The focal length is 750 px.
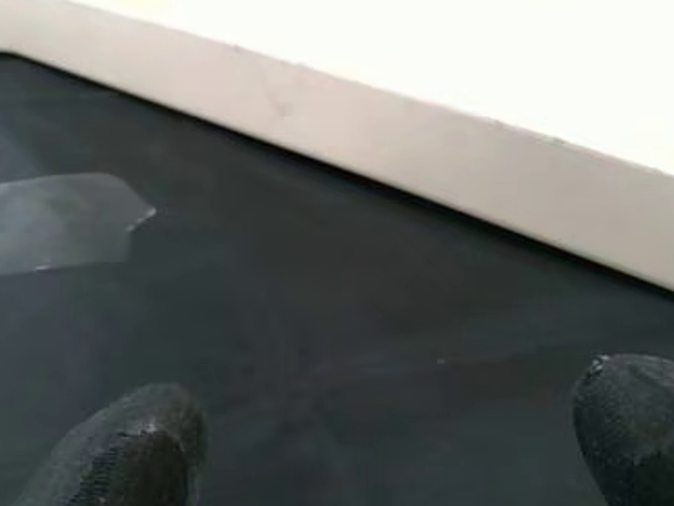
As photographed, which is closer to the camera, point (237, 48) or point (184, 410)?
point (184, 410)

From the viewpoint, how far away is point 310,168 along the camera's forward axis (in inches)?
11.76

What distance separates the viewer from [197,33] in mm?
293

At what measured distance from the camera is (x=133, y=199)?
0.275 m

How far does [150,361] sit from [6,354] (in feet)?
0.132

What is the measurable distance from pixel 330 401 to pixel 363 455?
0.80 inches

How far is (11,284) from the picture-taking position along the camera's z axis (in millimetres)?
233

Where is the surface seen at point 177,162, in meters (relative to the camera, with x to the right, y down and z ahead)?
(-0.063, -0.035, 0.298)

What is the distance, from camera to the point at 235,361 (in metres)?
0.210

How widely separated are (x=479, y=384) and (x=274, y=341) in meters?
0.061

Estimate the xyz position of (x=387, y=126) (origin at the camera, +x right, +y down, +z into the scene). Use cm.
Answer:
(1.7, -4.3, 26.3)

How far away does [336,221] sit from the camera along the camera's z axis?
0.881 ft

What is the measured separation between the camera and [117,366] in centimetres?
20.6

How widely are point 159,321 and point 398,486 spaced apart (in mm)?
89

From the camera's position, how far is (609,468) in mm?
87

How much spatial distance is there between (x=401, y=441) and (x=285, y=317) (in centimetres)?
5.7

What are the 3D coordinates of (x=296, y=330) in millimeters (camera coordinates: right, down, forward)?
(-12, 23, 222)

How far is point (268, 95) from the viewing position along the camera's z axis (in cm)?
28.7

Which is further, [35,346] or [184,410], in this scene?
[35,346]

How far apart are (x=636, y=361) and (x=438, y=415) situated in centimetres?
10.8

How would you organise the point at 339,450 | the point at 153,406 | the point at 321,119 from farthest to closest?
the point at 321,119
the point at 339,450
the point at 153,406

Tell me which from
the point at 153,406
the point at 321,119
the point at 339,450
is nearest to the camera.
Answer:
the point at 153,406

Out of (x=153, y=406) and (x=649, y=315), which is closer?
(x=153, y=406)
